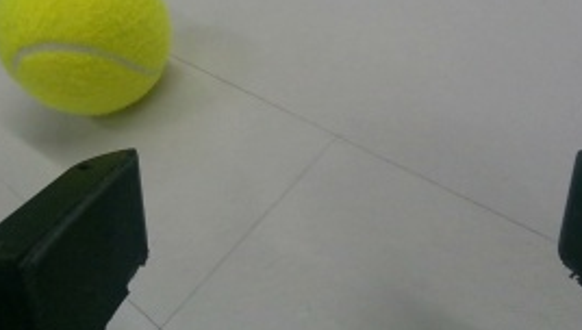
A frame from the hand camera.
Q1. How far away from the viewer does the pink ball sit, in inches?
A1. Not in frame

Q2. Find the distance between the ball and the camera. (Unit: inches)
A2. 6.6

